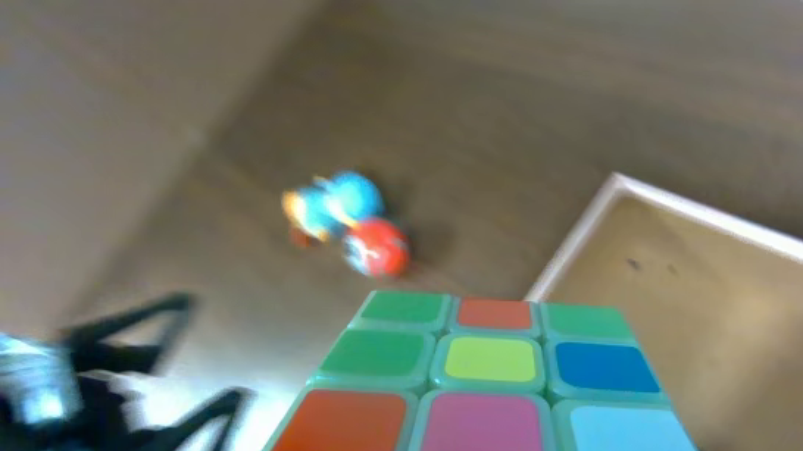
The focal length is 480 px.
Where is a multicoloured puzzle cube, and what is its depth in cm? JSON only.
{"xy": [422, 441], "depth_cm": 6.2}
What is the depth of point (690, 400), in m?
0.33
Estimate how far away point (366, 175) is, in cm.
59.1
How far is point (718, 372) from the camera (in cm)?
33.4
